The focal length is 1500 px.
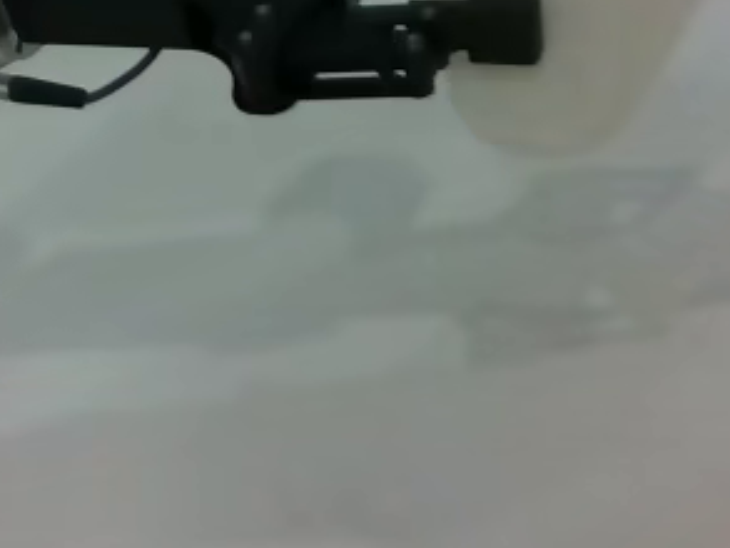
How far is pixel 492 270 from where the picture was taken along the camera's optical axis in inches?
19.12

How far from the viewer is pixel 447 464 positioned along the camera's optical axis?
42.6 centimetres

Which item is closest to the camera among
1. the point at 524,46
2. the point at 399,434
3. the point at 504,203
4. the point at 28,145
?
the point at 524,46

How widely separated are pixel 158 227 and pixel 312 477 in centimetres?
16.6

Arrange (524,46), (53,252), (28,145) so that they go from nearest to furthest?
1. (524,46)
2. (53,252)
3. (28,145)

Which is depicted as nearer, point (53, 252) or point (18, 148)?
point (53, 252)

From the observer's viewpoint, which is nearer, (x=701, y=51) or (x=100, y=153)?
(x=701, y=51)

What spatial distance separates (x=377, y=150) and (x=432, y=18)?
19.0 centimetres

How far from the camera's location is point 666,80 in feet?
1.760

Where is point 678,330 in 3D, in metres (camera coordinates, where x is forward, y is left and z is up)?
(0.437, -0.088, -0.015)

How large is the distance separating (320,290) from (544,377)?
0.320ft

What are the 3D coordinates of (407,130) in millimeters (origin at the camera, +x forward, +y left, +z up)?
(568, -16, 54)

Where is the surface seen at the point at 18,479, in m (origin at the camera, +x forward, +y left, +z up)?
(0.483, 0.110, -0.065)

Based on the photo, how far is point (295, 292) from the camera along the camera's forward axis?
511 mm

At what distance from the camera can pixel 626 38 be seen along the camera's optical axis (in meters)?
0.374

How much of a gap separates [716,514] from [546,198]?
150mm

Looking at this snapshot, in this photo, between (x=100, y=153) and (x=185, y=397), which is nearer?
(x=185, y=397)

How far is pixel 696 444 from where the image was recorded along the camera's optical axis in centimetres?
40.3

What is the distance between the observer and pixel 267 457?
45.2 cm

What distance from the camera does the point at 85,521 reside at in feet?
1.497

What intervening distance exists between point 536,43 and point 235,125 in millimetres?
257

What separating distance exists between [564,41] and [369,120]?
21.0cm

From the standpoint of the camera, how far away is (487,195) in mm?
518
